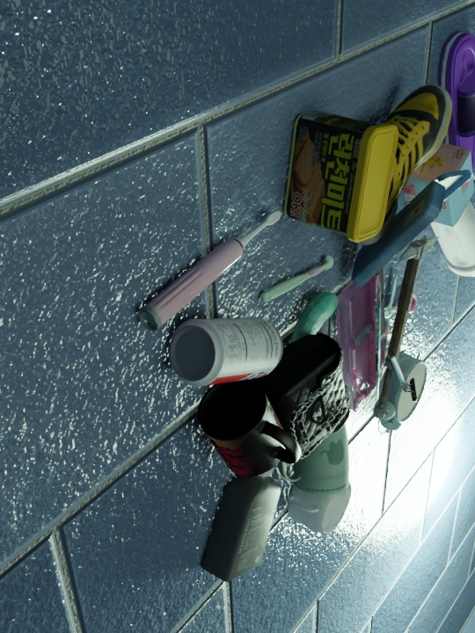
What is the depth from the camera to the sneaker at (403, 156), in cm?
103.3
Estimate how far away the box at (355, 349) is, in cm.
122.5
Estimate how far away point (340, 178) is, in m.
0.90
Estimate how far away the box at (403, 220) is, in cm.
109.4
